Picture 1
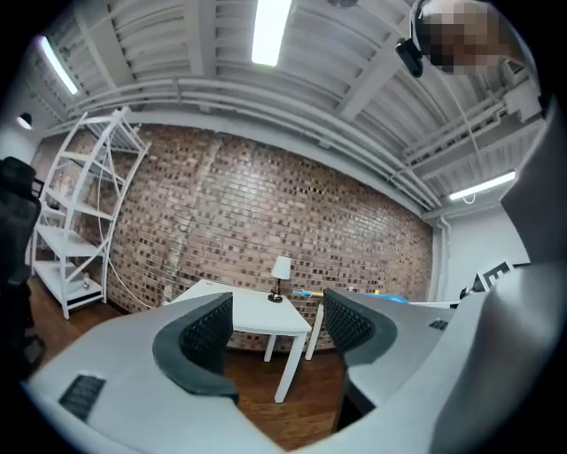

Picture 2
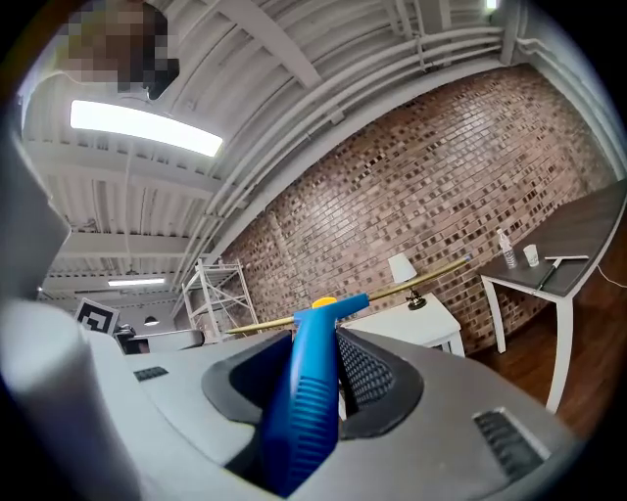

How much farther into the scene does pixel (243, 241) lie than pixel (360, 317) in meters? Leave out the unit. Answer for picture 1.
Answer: 1.19
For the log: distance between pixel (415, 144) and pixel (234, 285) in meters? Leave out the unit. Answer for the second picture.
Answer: 2.91
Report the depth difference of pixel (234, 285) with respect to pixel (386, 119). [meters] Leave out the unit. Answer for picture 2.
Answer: 1.06
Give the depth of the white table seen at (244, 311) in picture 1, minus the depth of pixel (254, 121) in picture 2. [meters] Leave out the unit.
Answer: -0.55
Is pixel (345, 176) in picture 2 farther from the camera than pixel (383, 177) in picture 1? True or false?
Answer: false
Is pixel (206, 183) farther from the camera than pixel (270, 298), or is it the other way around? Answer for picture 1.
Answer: pixel (206, 183)
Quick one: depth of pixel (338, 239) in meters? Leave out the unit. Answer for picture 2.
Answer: 1.35
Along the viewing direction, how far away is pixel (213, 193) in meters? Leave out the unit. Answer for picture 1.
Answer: 1.23
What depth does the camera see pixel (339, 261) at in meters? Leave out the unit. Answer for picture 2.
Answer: 1.34
